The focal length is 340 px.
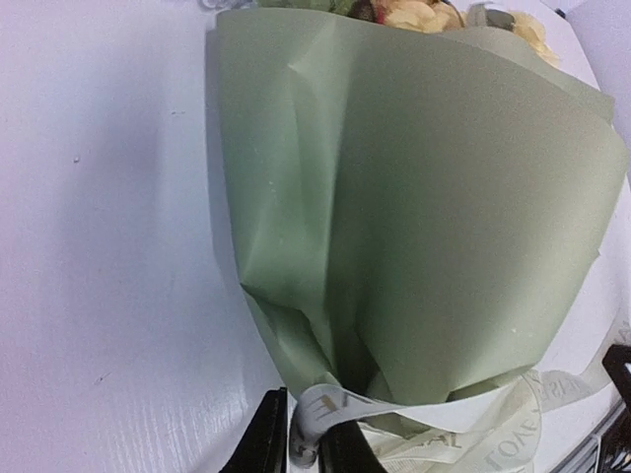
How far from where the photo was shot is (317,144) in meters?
0.139

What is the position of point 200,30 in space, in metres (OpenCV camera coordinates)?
(-0.071, -0.134, 0.190)

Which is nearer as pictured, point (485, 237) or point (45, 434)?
point (485, 237)

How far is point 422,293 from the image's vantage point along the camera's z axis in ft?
0.344

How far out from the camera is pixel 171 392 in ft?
0.495

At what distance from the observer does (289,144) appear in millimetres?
137

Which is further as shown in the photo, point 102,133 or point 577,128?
point 102,133

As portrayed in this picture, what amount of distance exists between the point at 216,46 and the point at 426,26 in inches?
5.44

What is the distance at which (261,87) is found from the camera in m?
0.137

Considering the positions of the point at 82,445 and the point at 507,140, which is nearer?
the point at 507,140

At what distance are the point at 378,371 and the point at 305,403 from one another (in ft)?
0.207

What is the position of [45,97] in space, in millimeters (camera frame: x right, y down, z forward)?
(-158, -81, 150)

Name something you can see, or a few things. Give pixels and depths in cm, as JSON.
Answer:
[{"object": "paper", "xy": [424, 227], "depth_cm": 10.4}]

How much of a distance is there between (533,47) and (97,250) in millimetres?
336

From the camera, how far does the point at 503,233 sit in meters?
0.083

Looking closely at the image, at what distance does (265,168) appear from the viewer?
13.6 cm

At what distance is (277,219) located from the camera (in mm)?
139

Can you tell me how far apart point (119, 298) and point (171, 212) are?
53 mm
